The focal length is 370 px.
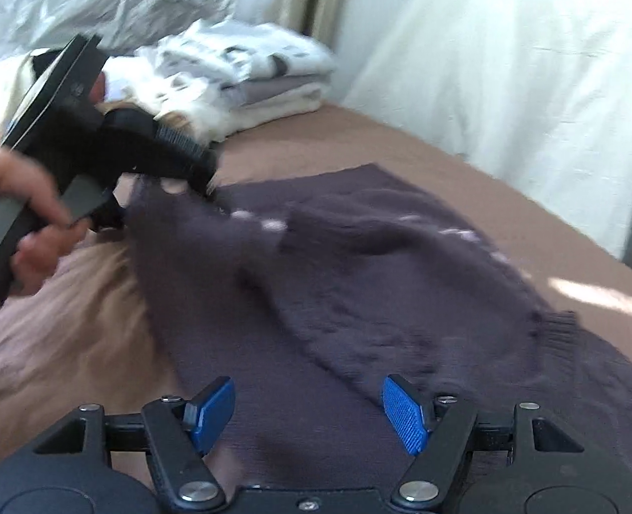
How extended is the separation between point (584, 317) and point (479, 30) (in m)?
0.76

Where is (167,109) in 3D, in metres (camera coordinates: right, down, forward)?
(-0.201, -0.207, 0.455)

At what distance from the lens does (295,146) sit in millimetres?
520

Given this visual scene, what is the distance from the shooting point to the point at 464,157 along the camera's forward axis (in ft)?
2.83

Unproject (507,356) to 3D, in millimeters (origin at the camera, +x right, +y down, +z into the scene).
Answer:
(147, 72, 248)

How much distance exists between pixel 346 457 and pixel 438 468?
0.444 feet

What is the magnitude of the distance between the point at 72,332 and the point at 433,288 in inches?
10.57

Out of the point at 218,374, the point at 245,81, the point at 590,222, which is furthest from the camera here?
the point at 590,222

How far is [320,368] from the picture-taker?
22.0 cm

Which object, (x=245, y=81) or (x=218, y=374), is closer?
(x=218, y=374)

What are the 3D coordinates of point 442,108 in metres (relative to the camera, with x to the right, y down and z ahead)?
(0.321, -0.385, 0.862)

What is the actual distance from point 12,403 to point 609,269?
0.76 metres

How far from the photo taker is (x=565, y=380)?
236 millimetres

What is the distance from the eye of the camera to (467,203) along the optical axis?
1.648 feet

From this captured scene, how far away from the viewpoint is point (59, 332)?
0.20 metres

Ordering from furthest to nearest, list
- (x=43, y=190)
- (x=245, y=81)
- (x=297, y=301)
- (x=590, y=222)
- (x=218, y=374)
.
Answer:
1. (x=590, y=222)
2. (x=245, y=81)
3. (x=297, y=301)
4. (x=218, y=374)
5. (x=43, y=190)

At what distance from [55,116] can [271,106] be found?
439 millimetres

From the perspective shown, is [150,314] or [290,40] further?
[290,40]

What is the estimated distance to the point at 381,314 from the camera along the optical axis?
264 mm

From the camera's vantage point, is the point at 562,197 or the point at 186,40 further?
the point at 562,197

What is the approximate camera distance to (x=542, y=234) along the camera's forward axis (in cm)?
50.1

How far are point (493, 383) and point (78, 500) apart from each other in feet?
0.83

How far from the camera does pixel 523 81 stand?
0.72 meters
